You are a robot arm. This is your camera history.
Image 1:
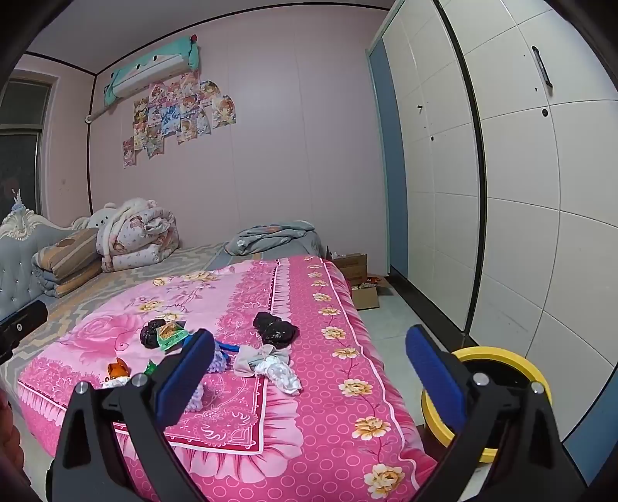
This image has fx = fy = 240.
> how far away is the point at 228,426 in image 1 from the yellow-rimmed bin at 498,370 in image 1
52.4 centimetres.
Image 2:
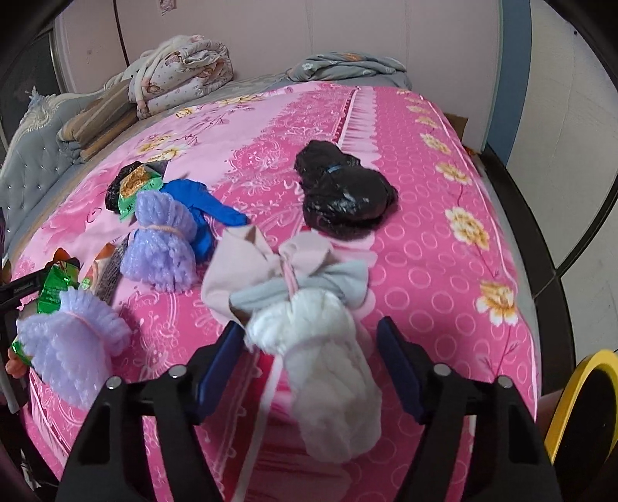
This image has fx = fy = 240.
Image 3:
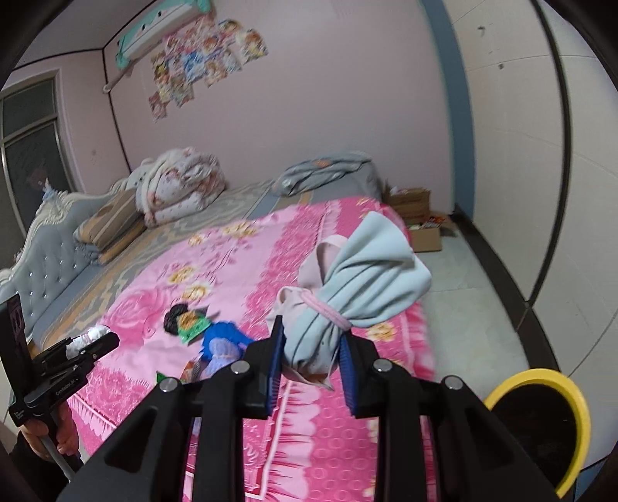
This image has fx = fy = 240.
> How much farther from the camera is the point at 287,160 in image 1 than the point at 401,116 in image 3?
43.3 centimetres.
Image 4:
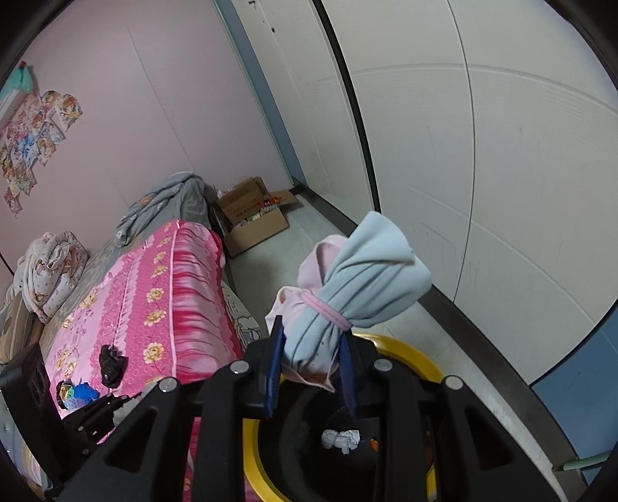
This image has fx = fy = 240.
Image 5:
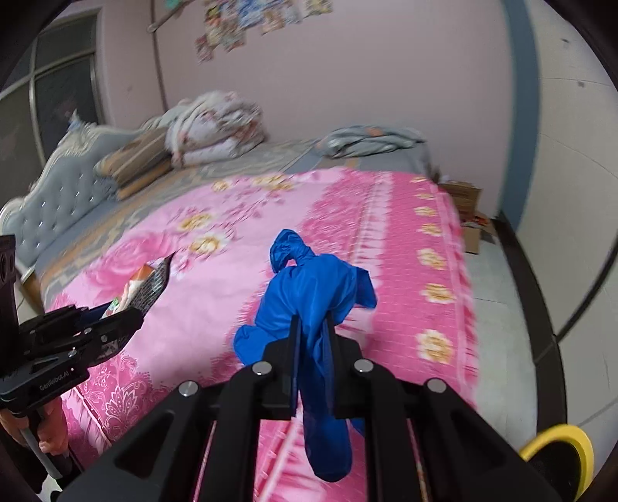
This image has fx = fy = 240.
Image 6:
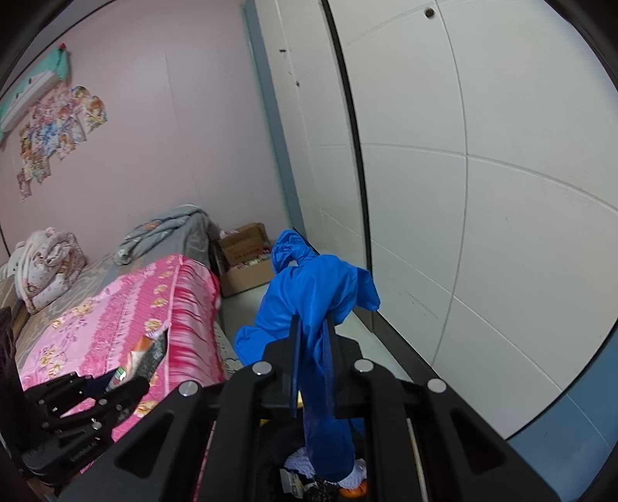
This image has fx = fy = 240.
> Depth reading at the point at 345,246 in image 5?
42.1 centimetres.
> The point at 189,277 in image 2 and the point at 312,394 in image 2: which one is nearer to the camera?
The point at 312,394 in image 2.
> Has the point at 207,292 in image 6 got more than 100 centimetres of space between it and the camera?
Nope.
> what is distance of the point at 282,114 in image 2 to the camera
37.7 centimetres.
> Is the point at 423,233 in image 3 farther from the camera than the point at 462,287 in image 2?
Yep.
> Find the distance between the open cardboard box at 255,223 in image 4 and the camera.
149.2 centimetres.
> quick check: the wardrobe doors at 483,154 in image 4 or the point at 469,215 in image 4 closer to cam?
The wardrobe doors at 483,154 in image 4.
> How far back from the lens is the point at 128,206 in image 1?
138.9 centimetres.
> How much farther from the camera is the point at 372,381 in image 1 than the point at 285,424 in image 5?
14.3 centimetres.
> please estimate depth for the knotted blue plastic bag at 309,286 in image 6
12.2 centimetres.
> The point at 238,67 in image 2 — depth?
124.4 centimetres.
